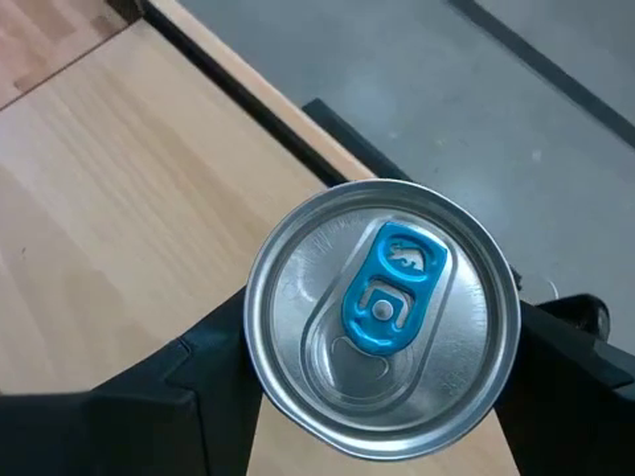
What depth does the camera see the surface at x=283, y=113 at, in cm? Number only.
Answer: 30.8
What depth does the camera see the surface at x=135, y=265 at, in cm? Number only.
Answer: 24.3
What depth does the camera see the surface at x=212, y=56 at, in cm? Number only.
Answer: 31.9
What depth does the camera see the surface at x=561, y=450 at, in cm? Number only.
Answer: 6.7
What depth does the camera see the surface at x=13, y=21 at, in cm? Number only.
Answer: 35.2
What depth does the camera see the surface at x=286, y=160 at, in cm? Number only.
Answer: 26.3
